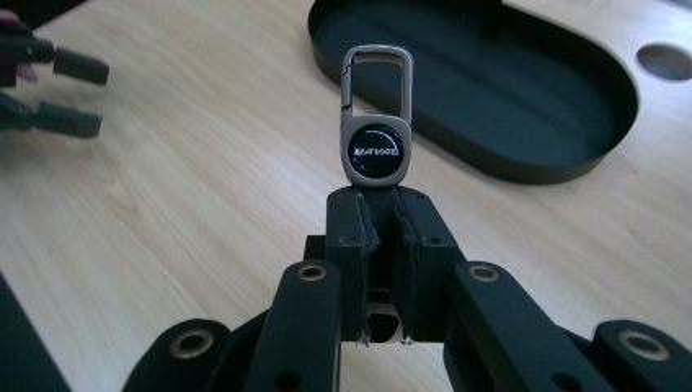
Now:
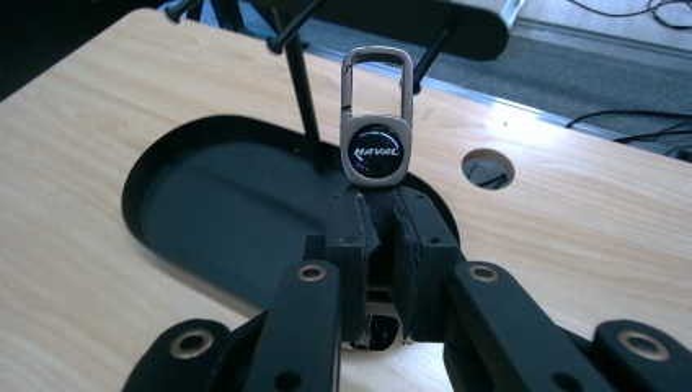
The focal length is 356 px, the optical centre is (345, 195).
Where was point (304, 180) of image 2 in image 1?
[468, 42]
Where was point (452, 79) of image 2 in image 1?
hidden
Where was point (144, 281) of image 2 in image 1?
[315, 96]
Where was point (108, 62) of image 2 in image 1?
out of view
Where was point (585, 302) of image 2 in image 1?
out of view
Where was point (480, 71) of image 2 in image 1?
hidden
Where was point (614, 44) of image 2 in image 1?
out of view
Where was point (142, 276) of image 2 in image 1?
[313, 93]
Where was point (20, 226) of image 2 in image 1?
[210, 39]
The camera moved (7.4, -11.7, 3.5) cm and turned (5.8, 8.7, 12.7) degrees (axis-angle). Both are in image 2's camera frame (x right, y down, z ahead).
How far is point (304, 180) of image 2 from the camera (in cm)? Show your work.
Same point in image 1: (468, 42)
Lens distortion: small
Corrected for the turn = (468, 42) rotated by (-5.8, -8.7, -12.7) degrees = (377, 71)
Shift in y = 71 − 180 = -109 px
Pixels from centre = 71 − 195 = -124 px
Depth = (focal length × move down − pixels from centre × move ahead) / shift = (356 × (-11.7) − (-124) × 3.5) / (-109) = (-4165.2 − (-434)) / (-109) = -3731.2 / (-109) = 34.2 cm
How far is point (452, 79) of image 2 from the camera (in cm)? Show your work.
Same point in image 1: hidden, so can't triangulate
Depth ≈ 136.7 cm
